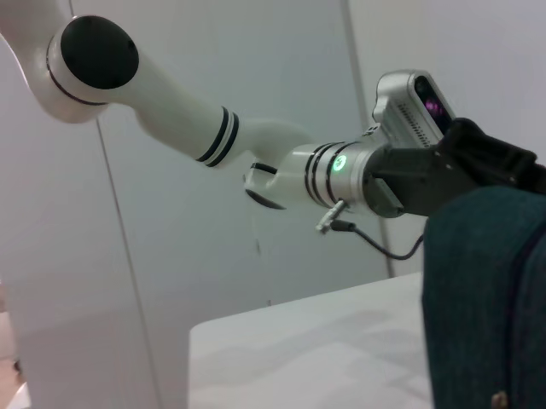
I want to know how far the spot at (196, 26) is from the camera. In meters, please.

Approximately 1.45 metres.

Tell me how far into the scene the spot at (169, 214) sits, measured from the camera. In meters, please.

Close to 1.51 metres.

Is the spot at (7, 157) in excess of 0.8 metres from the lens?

yes

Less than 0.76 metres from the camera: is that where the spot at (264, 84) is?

no

